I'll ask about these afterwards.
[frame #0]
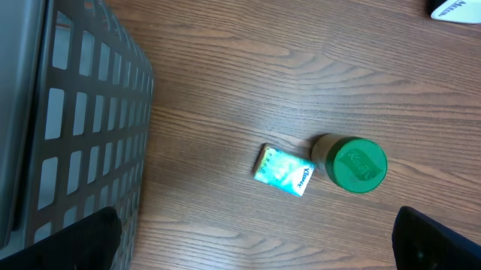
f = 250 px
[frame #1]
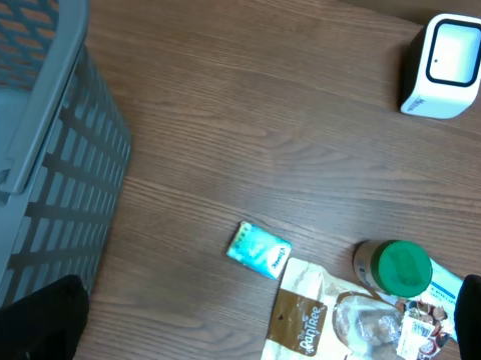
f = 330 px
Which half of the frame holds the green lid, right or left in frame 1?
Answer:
Right
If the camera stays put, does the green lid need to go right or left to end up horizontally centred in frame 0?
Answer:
Left
